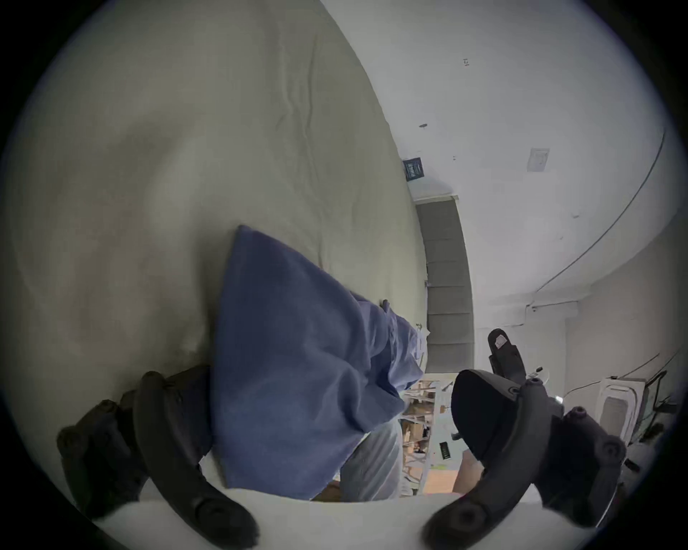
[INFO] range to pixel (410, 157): 1045 millimeters.
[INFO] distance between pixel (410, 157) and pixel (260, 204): 1234 millimeters.
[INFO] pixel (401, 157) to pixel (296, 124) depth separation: 917 millimeters.
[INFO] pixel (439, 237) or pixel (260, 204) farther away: Pixel (439, 237).
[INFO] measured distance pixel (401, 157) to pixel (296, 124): 1153 millimeters.
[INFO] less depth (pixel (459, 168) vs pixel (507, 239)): Pixel (459, 168).
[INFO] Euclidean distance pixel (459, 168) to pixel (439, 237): 488 millimeters.
